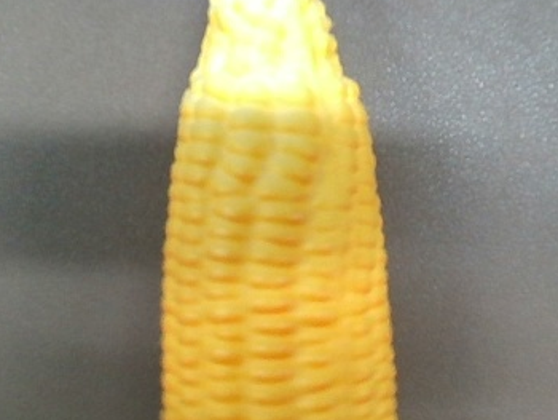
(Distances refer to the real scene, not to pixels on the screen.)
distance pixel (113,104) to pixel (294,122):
0.05 metres
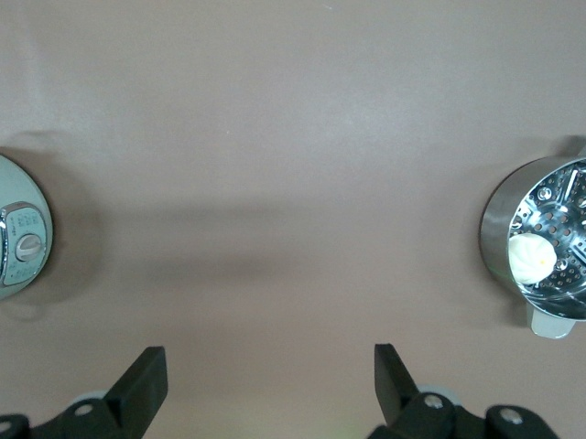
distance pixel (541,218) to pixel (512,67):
0.24 metres
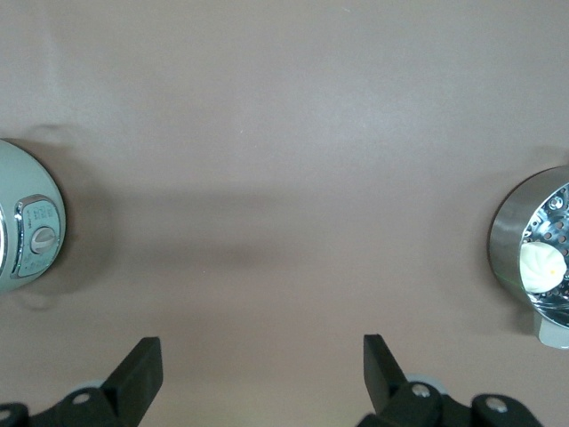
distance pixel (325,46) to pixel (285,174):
0.20 metres
